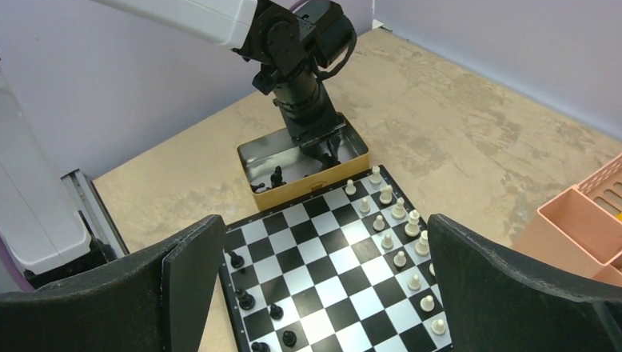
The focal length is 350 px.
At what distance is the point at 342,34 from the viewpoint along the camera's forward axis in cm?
41.9

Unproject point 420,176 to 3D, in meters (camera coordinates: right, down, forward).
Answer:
(0.175, 0.001, 0.543)

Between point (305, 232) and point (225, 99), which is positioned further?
point (225, 99)

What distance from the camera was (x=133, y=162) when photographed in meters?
0.639

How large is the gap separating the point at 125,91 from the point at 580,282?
67.7 centimetres

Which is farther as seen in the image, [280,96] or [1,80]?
[280,96]

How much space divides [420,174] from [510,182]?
0.137 meters

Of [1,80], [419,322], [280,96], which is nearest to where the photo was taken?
[1,80]

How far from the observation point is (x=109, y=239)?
53.2 centimetres

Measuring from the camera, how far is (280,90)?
426mm

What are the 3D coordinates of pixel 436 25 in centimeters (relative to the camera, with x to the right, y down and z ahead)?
(27.2, -32.6, 74.5)

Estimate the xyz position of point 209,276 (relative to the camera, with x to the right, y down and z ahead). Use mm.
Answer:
(-38, 38, 131)

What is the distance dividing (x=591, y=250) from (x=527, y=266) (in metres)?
0.432

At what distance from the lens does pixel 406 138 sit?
0.601 m

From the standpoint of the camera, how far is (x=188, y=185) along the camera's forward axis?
588 mm

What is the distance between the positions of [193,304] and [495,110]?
2.132ft

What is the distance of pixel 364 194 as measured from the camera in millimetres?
514

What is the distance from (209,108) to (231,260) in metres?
0.382

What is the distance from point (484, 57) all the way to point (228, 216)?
587mm

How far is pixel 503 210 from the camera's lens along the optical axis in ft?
1.596

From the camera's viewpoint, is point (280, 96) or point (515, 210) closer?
point (280, 96)

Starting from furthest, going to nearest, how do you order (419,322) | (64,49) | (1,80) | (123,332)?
(64,49) > (419,322) > (1,80) > (123,332)

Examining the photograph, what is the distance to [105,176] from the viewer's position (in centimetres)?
62.6
